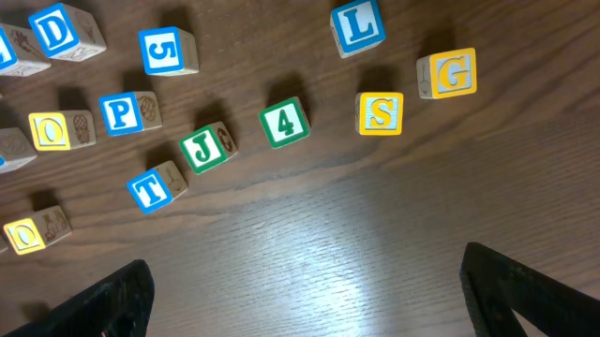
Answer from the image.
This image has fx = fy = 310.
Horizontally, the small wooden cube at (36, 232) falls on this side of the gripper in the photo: left
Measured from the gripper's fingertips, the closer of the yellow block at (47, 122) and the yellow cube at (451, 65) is the yellow cube.
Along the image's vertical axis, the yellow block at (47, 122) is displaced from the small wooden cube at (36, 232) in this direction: up.
